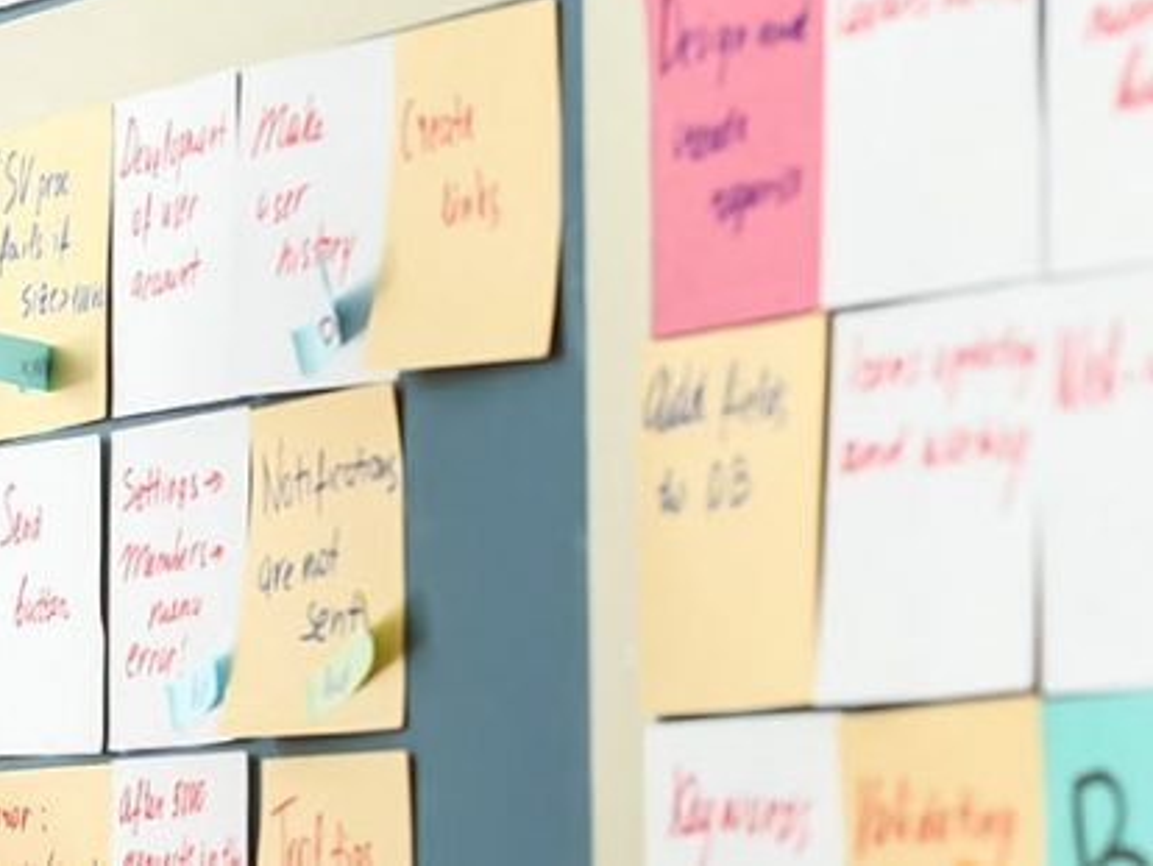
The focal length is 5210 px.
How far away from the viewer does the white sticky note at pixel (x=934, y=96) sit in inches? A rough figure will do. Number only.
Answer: 40
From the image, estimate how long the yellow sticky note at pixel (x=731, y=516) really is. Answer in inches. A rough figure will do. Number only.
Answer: 3
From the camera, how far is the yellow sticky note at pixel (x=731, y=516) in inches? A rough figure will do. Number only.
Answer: 41
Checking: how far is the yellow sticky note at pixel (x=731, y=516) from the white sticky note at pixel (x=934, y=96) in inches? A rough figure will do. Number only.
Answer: 4
